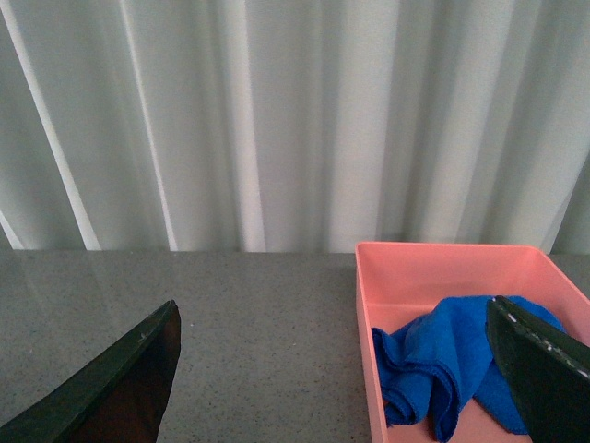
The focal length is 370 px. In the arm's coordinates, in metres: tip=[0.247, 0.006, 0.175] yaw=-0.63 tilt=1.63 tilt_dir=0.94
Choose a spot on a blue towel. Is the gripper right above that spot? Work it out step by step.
Blue towel: at (438, 370)
Where the gripper would land: below the image
Gap right in the image: about 0.125 m
Gap up in the image: about 0.174 m
Image right, in the arm's axes = (cos(yaw), sin(yaw)) = (cos(-0.63), sin(-0.63)) = (0.808, -0.589)
Image up, in the arm's axes = (-sin(yaw), cos(yaw)) = (0.589, 0.808)
Move = gap right * image right + gap up * image up = 0.125 * (0.808, -0.589) + 0.174 * (0.589, 0.808) = (0.203, 0.067) m
Goal = tip + move = (0.247, 0.006) + (0.203, 0.067) = (0.450, 0.073) m
Length of the move = sqrt(0.203^2 + 0.067^2) = 0.214 m
Lined up (within 0.02 m)? 0.214 >= 0.02, so no
